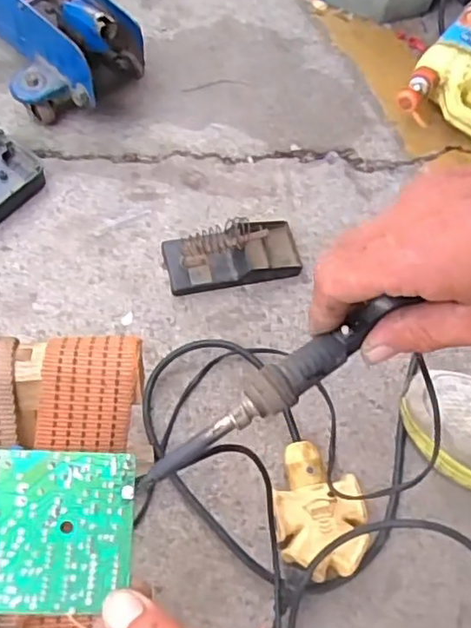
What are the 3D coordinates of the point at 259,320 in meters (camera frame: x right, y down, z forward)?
(0.025, 0.006, 0.654)

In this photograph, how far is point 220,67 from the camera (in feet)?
2.61

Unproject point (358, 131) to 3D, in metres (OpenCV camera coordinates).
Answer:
(0.159, -0.237, 0.789)

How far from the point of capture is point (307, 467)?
559 mm

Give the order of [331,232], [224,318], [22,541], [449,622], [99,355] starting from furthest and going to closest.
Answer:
[331,232] → [224,318] → [449,622] → [99,355] → [22,541]

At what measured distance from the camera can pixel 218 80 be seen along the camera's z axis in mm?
784

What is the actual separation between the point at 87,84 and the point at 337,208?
0.32 meters

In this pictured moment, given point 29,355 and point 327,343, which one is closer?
point 327,343

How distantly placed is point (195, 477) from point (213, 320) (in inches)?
6.39

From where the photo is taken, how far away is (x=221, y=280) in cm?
65.4

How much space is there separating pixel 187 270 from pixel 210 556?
0.28 metres

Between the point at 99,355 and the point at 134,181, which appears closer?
the point at 99,355

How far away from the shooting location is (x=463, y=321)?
258mm

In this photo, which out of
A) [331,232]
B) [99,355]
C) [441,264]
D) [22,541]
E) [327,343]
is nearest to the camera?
[441,264]

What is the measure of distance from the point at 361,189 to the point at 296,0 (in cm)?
34.1

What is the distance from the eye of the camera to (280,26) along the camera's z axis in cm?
85.1

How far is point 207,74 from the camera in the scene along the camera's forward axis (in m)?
0.79

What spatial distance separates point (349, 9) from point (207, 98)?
0.28 meters

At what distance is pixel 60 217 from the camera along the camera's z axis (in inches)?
26.53

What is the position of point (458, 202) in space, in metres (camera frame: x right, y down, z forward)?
(0.086, -0.043, 0.239)

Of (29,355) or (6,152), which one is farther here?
(6,152)

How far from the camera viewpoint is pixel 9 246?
652 mm

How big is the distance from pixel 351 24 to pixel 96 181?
0.45m
